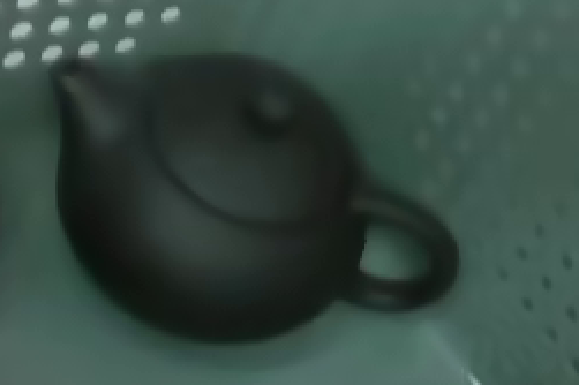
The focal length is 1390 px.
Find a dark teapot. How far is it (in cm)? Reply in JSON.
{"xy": [224, 199], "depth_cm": 32.8}
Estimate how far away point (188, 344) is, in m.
0.356
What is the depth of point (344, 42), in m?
0.370
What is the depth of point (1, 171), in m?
0.350
